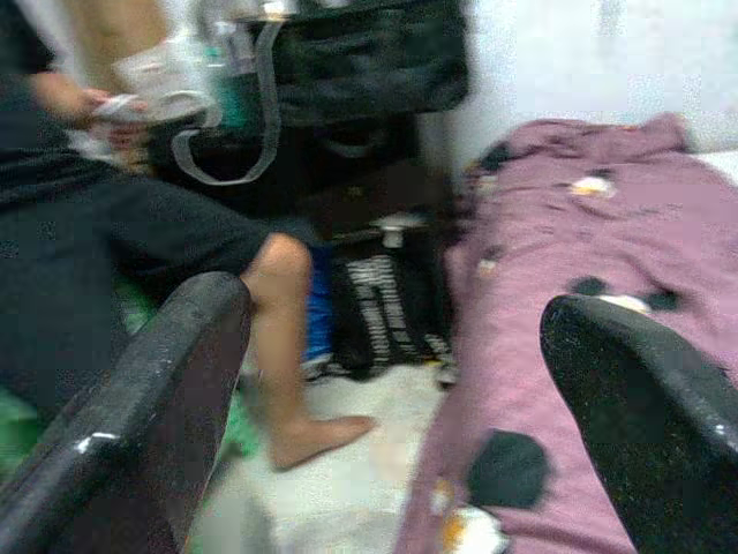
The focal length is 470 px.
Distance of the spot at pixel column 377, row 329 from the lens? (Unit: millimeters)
It's 1182 millimeters away.

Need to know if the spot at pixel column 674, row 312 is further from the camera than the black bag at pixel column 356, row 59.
no

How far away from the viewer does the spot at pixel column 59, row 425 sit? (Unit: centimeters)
Around 5.6 centimeters.

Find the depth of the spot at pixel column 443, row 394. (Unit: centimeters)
Estimated at 114.4 centimeters.

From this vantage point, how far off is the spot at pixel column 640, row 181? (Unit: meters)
0.943 meters or so.

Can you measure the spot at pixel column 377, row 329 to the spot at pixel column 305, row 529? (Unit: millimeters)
Looks like 476 millimeters.

